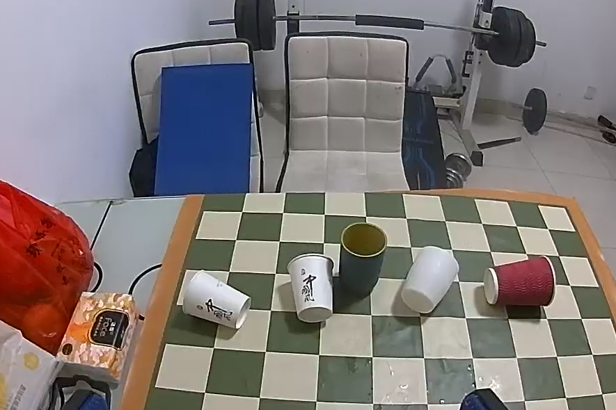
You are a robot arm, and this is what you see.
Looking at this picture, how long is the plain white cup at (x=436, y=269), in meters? 0.115 meters
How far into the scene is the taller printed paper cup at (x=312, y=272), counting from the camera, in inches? 26.7 inches
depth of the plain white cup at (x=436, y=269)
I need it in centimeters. 66.6 centimeters
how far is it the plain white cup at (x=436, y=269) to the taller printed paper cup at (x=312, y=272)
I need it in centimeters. 20.4 centimeters
